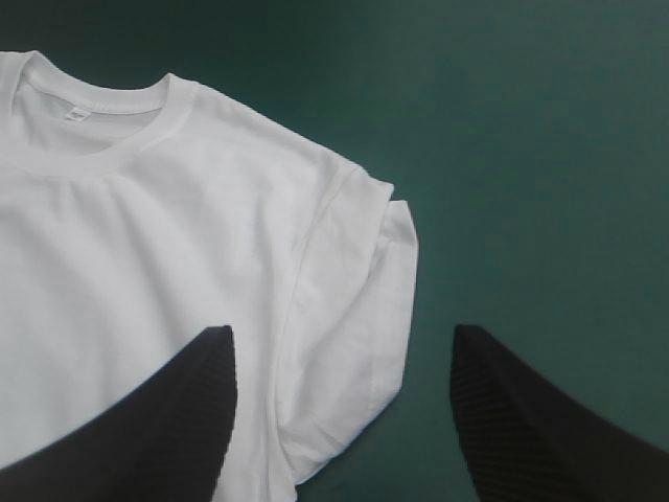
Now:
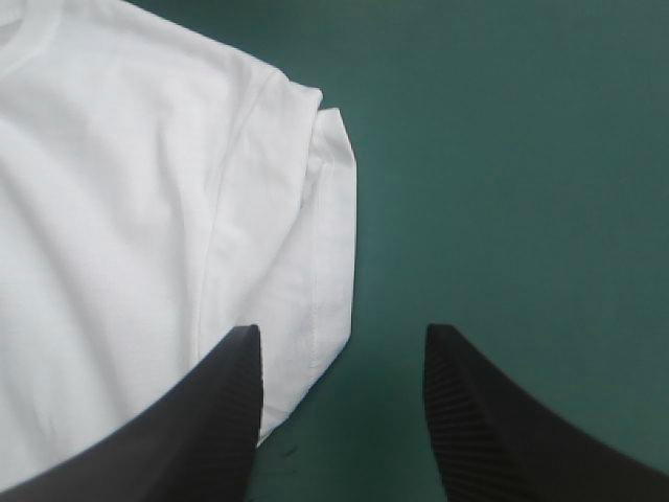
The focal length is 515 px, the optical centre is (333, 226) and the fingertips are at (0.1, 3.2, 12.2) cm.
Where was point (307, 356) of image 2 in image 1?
[365, 398]
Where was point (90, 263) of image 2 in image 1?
[191, 302]
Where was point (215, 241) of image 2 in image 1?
[297, 294]
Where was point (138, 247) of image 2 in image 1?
[233, 293]
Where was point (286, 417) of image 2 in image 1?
[343, 450]
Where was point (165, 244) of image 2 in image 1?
[256, 292]
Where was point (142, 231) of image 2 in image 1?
[238, 281]
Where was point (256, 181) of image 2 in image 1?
[334, 250]
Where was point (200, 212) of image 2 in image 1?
[286, 270]
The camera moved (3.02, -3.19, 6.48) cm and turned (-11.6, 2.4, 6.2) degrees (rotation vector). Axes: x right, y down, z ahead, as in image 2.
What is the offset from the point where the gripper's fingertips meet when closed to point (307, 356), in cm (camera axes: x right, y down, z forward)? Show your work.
Same point in image 1: (365, 398)
Lens distortion: small
Corrected for the turn = (365, 398) rotated by (11.6, -2.4, -6.2) degrees = (354, 285)
Parallax in y = 285 - 356 = -71 px
Pixels from centre = 285 - 226 = 59 px
Depth = (focal length * move down - pixels from centre * move ahead) / parallax = (515 * (-3.19) - 59 * 6.48) / (-71) = (-1642.85 - 382.32) / (-71) = -2025.17 / (-71) = 28.5 cm
Right of the camera = (x - centre x) * depth / focal length = (307 - 333) * 28.5 / 515 = -1.4 cm
Down from the camera = (y - centre y) * depth / focal length = (356 - 226) * 28.5 / 515 = 7.2 cm
Offset = (right, down, depth) - fingertips = (-1.4, 7.2, 28.5) - (0.1, 3.2, 12.2) = (-1.5, 4.0, 16.3) cm
If I closed now, would that point be between the fingertips? no
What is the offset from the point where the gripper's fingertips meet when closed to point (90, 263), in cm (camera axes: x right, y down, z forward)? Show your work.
Same point in image 1: (191, 302)
Lens distortion: small
Corrected for the turn = (191, 302) rotated by (11.6, -2.4, -6.2) degrees = (173, 214)
Parallax in x = 173 - 90 = 83 px
Pixels from centre = 173 - 333 = -160 px
Depth = (focal length * move right - pixels from centre * move ahead) / parallax = (515 * 3.02 - (-160) * 6.48) / 83 = (1555.3 - (-1036.8)) / 83 = 2592.1 / 83 = 31.2 cm
Right of the camera ~ -14.6 cm
Down from the camera ~ 2.2 cm
Offset = (right, down, depth) - fingertips = (-14.6, 2.2, 31.2) - (0.1, 3.2, 12.2) = (-14.7, -1.0, 19.0) cm
If I closed now, would that point be between the fingertips? no
